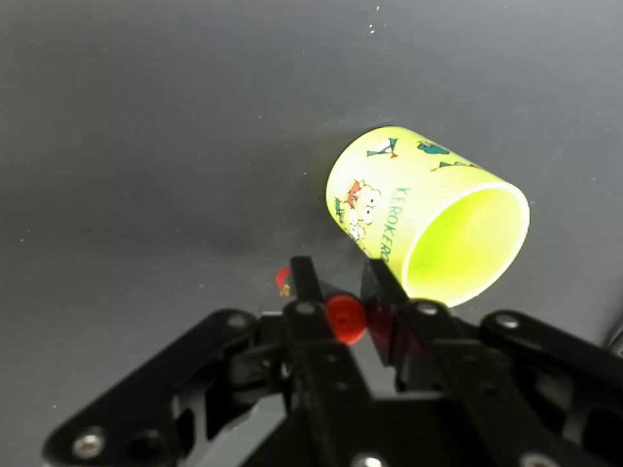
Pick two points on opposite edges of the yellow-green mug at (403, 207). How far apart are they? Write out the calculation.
Actual span ≈ 12.6 cm
Edges: (332, 168), (508, 266)
Span in pixels = sqrt((508 - 332)^2 + (266 - 168)^2) = 201 px
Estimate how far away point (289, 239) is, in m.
0.352
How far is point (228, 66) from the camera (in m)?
0.271
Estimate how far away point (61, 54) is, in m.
0.240
